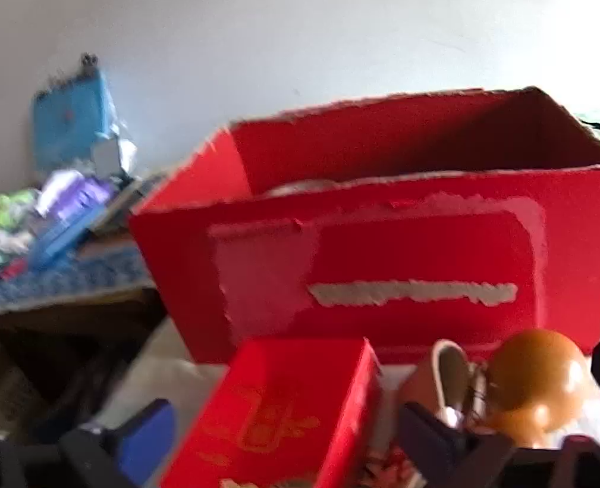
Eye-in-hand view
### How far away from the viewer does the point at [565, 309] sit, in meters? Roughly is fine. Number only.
0.22

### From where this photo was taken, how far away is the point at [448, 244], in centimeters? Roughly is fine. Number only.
22

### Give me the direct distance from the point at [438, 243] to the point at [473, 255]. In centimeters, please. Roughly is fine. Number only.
2

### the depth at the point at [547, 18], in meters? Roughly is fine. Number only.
0.59

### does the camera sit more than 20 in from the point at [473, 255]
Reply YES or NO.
NO

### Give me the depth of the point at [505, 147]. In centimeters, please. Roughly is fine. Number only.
36

